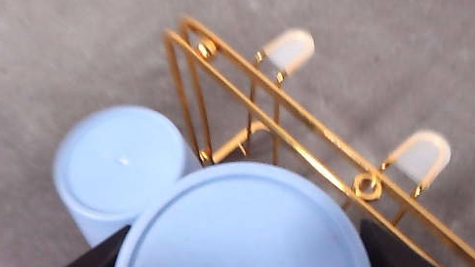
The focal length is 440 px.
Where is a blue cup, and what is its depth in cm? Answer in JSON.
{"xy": [124, 154], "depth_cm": 18.0}
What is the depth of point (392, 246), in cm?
10.5
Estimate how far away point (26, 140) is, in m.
0.366
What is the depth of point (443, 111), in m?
0.359
